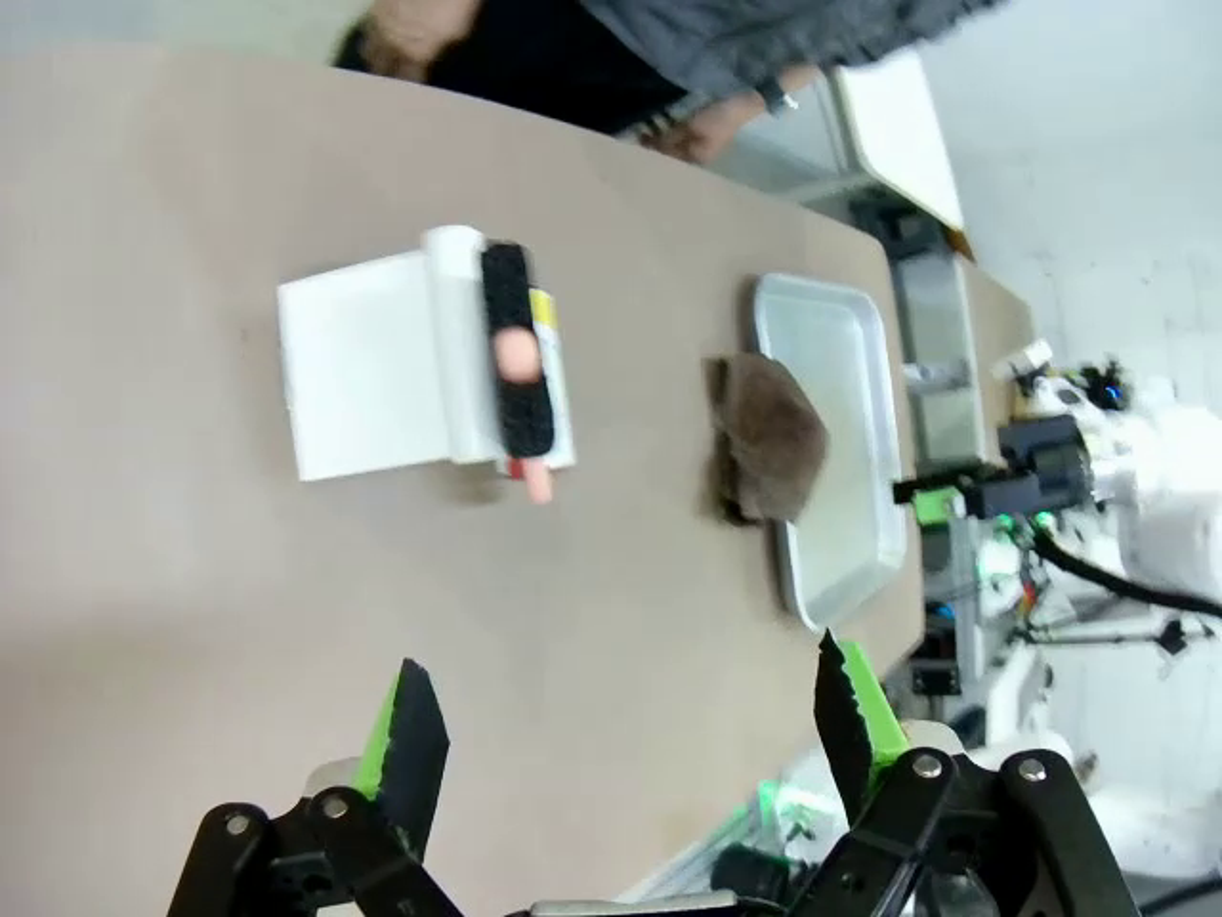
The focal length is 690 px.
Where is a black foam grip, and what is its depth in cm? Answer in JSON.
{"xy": [524, 402], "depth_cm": 24.9}
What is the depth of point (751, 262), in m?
0.660
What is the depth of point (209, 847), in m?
0.081
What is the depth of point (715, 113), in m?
0.692
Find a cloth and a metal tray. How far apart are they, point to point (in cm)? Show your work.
Cloth: pixel (715, 48), depth ≈ 52.1 cm
Metal tray: pixel (842, 553), depth ≈ 77.1 cm
Offset in the image plane ≈ 49.4 cm
Depth offset = 77.1 - 52.1 = 25.0 cm
Total distance = √(offset in the image plane² + depth offset²) = √(49.4² + 25.0²) = 55.4 cm
